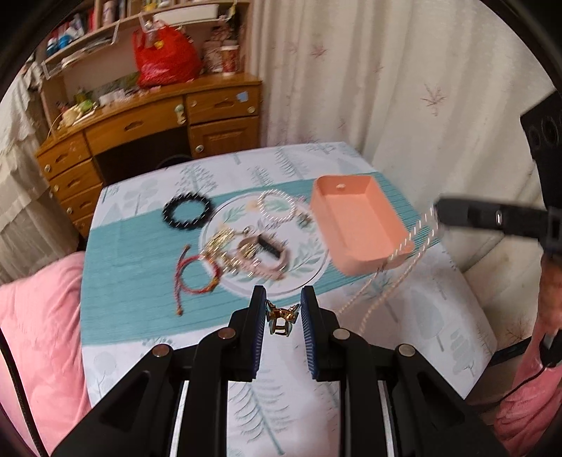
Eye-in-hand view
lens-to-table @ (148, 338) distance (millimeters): 224
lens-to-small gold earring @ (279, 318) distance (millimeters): 131
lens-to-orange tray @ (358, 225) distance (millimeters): 372
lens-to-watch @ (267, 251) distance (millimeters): 323
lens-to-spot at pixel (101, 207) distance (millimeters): 352
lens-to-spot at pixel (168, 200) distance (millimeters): 376
